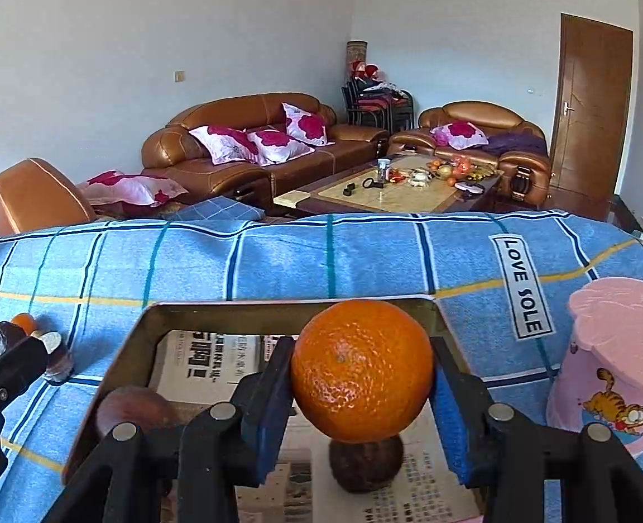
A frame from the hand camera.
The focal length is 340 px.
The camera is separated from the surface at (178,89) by 228.0 centimeters.
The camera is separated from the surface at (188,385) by 21.0 centimeters.
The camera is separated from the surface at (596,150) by 278.1 centimeters.
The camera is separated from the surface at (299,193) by 156.2 centimeters.
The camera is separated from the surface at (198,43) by 225.4 centimeters.
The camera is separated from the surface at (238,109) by 254.5 centimeters.
